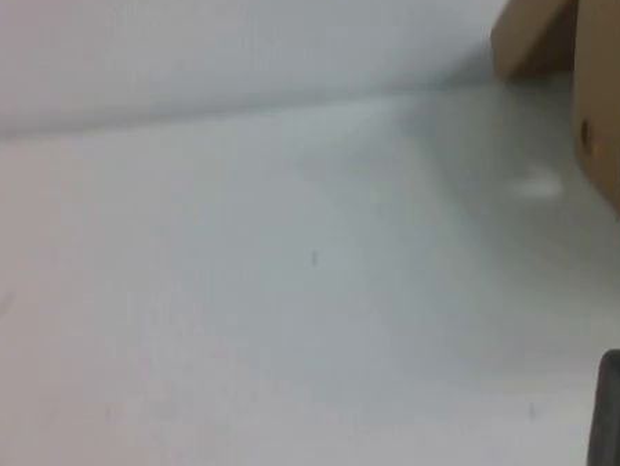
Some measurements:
Q: Which object lies further away from the lens, pixel <352, 166> or pixel <464, 327>?
A: pixel <352, 166>
B: pixel <464, 327>
A: A
Q: Which object lies further away from the lens, pixel <555, 350> or pixel <64, 49>?
A: pixel <64, 49>
B: pixel <555, 350>
A: A
Q: Which object lies further away from the lens, pixel <141, 296> or pixel <423, 465>?
A: pixel <423, 465>
B: pixel <141, 296>
A: B
Q: From the camera, how far is pixel <94, 2>?
A: 0.374 meters
B: 0.199 meters
C: 0.704 meters
A: C
Q: Kindly provide the distance between pixel <352, 166> and pixel <64, 49>.
A: 0.069 meters
B: 0.274 meters
C: 0.138 meters
A: B
